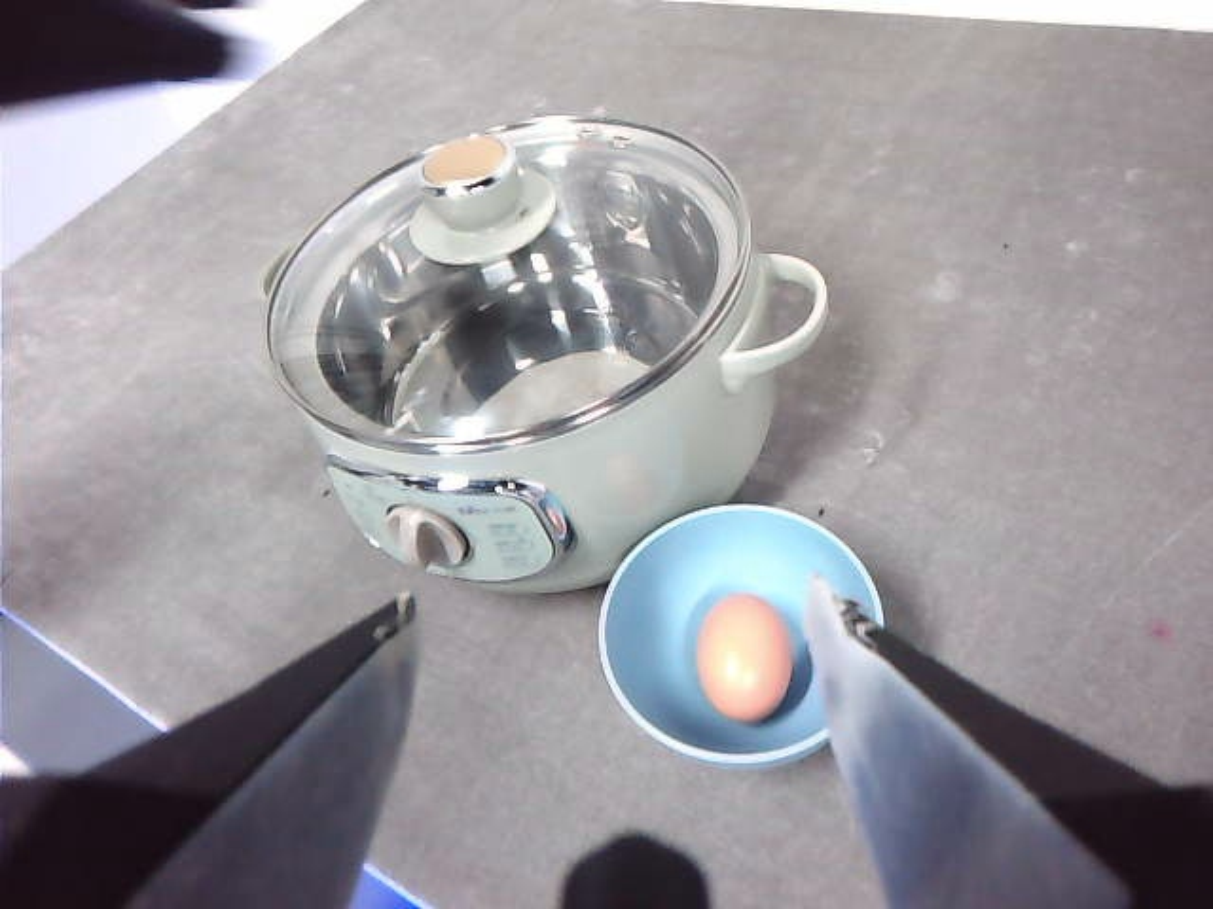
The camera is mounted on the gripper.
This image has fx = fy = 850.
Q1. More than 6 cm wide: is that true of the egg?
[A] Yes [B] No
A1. B

